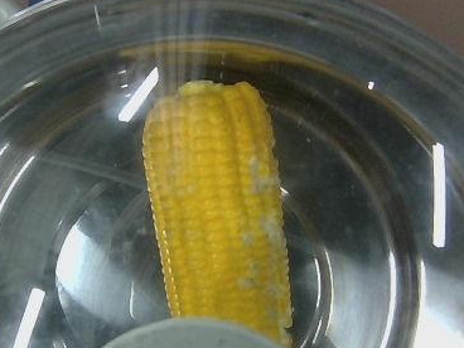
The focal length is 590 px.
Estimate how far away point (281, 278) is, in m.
0.229
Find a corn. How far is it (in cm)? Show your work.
Pixel: (209, 162)
Edge pixels: (155, 226), (281, 209)
Size in the image = √((281 − 155)² + (226 − 209)²) = 127 px
Physical size ≈ 4.9 cm
Depth = focal length × physical size / size in the image = 590 × 4.9 / 127 = 22.8 cm
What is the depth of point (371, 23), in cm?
16.6
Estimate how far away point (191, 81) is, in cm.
20.9
